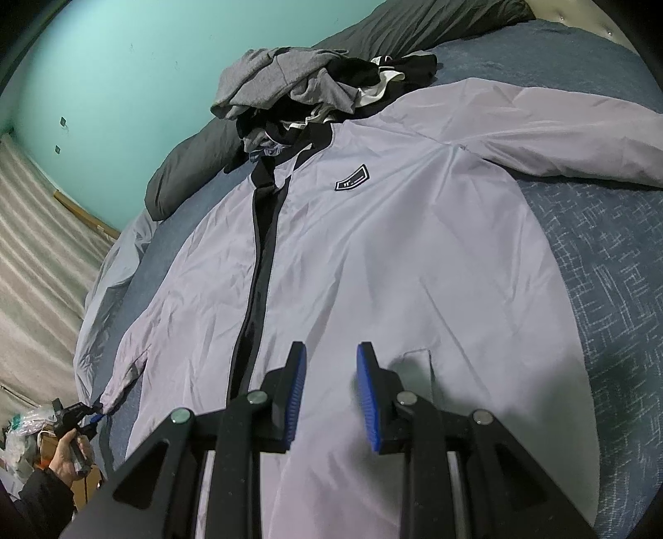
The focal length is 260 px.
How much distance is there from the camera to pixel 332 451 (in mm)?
120

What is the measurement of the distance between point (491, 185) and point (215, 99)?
0.592 meters

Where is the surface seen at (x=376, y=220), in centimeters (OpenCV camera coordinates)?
(3.5, -5.1, 19.9)

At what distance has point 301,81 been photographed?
343mm

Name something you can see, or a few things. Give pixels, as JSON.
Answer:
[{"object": "blue woven bedspread", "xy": [601, 270]}]

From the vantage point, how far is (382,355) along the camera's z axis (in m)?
0.148

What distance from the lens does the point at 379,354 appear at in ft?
0.490

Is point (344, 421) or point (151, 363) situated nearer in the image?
point (344, 421)

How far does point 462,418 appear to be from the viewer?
0.070 metres

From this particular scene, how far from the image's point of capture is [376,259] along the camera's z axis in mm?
184

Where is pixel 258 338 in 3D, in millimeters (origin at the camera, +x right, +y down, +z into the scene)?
(-65, 48, 217)

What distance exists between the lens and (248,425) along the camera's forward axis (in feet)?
0.213

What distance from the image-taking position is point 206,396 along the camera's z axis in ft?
0.660

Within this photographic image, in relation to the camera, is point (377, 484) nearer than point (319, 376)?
Yes

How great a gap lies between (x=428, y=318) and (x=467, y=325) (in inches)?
0.97

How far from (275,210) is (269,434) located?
0.951ft

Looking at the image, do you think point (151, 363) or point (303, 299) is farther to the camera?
point (151, 363)

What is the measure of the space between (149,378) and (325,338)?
30.4 centimetres
